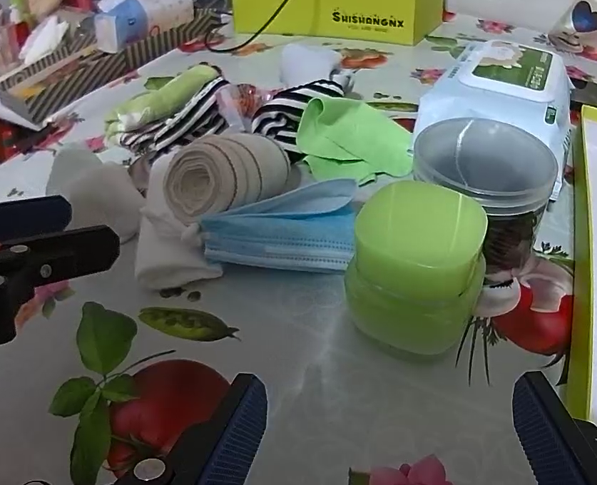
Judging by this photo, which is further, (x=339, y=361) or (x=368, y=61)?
(x=368, y=61)

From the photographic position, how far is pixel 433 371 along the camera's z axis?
17.6cm

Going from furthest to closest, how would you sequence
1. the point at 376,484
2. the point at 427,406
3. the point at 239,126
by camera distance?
the point at 239,126, the point at 427,406, the point at 376,484

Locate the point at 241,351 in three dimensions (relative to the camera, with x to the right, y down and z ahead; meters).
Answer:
(-0.027, 0.049, 0.197)

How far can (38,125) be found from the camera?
0.463 metres

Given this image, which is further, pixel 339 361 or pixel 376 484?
pixel 339 361

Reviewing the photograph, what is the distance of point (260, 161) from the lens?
0.763 feet

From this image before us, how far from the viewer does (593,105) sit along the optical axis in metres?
0.333

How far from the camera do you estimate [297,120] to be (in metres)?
0.297

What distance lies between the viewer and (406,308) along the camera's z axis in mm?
156

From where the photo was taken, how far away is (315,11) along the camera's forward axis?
0.515 meters

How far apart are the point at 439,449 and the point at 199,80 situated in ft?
1.138

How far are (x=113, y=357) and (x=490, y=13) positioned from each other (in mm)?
654

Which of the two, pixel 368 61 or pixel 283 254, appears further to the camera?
pixel 368 61

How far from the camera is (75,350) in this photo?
0.209 metres

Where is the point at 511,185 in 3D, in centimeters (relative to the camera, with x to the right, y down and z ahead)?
(9.3, -2.7, 17.6)

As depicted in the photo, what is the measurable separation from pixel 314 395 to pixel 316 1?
0.495 metres

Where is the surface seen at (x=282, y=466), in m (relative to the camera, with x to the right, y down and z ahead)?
(-0.009, 0.086, 0.155)

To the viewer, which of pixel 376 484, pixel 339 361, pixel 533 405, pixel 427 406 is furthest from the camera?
pixel 339 361

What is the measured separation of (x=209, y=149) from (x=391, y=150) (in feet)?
0.446

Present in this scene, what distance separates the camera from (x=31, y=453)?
166 millimetres

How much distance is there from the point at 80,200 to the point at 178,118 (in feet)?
0.363

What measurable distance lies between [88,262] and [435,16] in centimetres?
55.4
